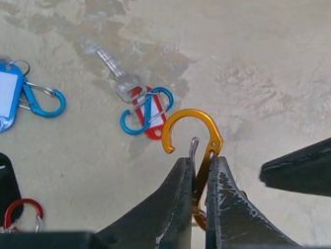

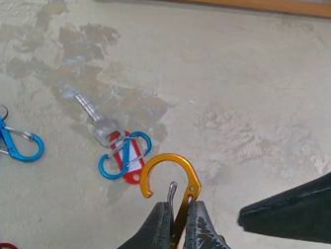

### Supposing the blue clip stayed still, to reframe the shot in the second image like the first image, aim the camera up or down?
down

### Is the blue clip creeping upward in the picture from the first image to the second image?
no

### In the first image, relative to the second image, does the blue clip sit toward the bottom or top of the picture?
top

